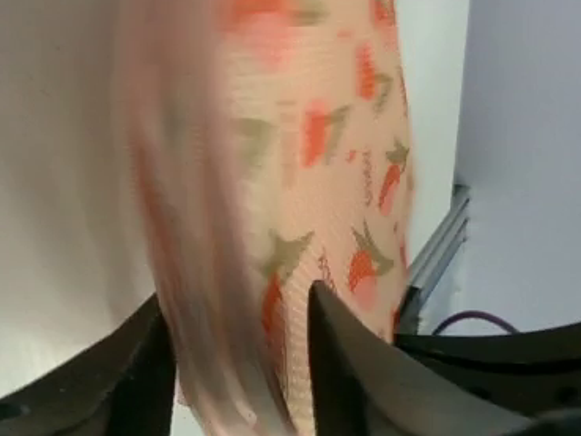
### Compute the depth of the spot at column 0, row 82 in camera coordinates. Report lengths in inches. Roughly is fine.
7 inches, roughly.

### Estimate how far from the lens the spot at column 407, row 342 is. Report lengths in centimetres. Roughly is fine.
Close to 28 centimetres.

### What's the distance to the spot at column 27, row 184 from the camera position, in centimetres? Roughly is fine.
19 centimetres from the camera.

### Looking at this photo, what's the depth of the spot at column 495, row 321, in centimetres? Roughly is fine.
About 85 centimetres from the camera.

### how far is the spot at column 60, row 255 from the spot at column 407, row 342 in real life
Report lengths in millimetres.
Close to 158 millimetres.

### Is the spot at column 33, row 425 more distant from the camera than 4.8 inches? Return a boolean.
false

